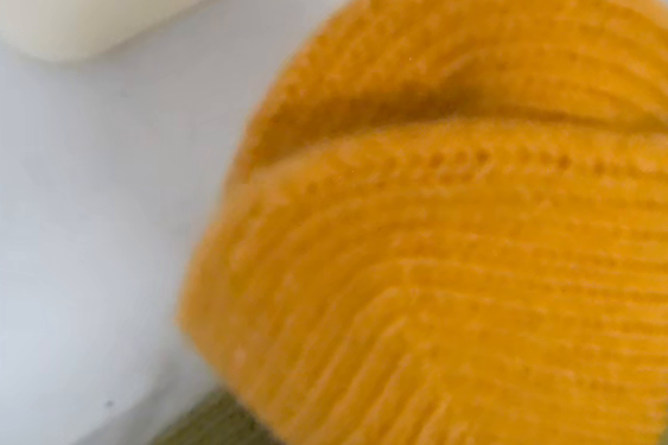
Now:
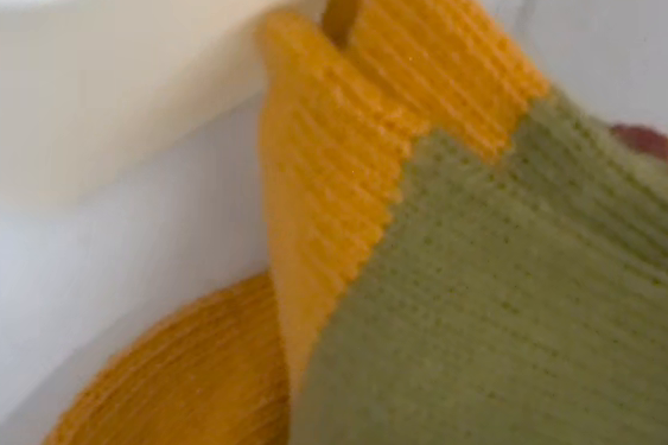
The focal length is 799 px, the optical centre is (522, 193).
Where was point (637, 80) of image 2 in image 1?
out of view
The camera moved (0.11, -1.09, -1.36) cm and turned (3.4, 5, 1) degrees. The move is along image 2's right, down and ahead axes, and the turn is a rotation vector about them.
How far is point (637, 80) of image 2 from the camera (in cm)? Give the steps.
Match in image 1: out of view, so can't triangulate
Estimated depth ≈ 16.8 cm
